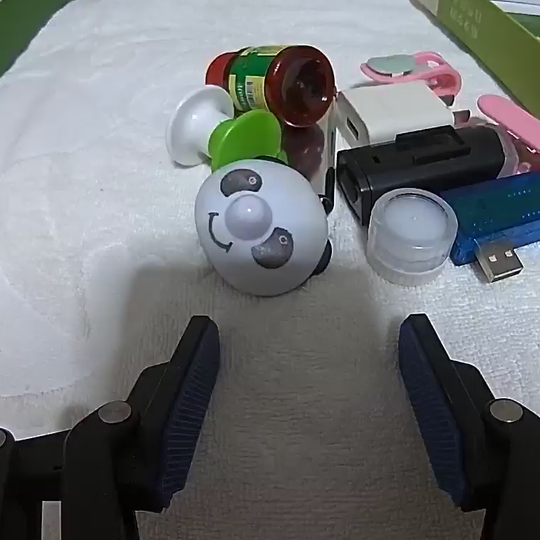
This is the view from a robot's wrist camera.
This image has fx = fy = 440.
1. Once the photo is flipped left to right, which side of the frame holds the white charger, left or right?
Left
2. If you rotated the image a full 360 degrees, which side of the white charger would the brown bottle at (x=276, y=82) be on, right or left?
Left
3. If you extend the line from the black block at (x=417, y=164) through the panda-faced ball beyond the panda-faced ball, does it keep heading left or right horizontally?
Left
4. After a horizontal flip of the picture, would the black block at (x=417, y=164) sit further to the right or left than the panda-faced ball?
Left
